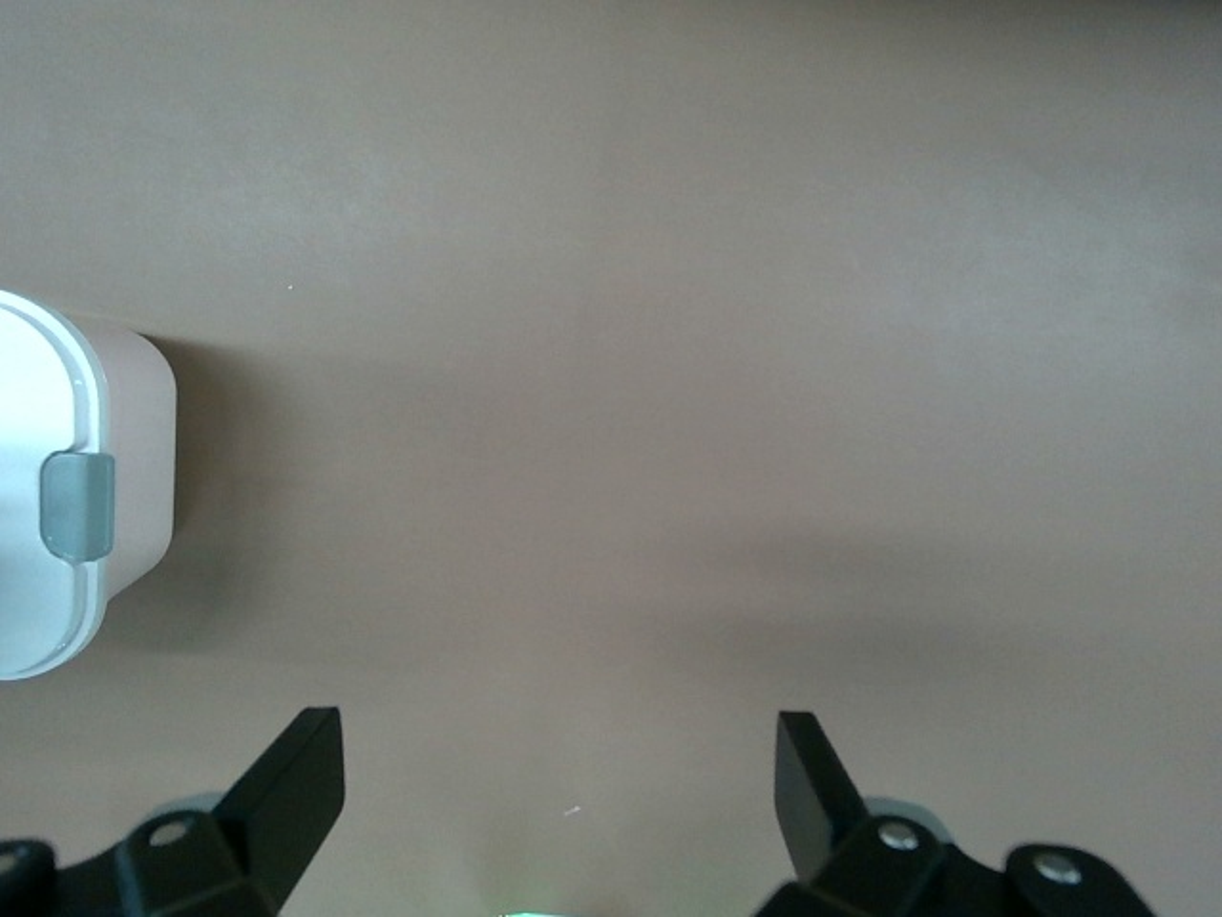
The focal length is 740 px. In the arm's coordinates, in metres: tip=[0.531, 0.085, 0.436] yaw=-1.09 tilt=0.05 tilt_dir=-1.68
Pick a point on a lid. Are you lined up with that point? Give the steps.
Lid: at (58, 469)
Where the gripper would land: (575, 459)
Offset right in the picture ≈ -0.285 m
Offset up in the picture ≈ 0.023 m
Picture right, in the arm's axes = (cos(yaw), sin(yaw)) = (cos(-1.09), sin(-1.09)) = (0.462, -0.887)
Picture up, in the arm's axes = (-sin(yaw), cos(yaw)) = (0.887, 0.462)
Move = offset right × picture right + offset up × picture up = -0.285 × (0.462, -0.887) + 0.023 × (0.887, 0.462) = (-0.111, 0.263) m
Target = tip + move = (0.531, 0.085) + (-0.111, 0.263) = (0.420, 0.348) m
Distance to move = √((-0.111)² + 0.263²) = 0.285 m
Lined up (within 0.02 m)? 0.285 ≥ 0.02, so no
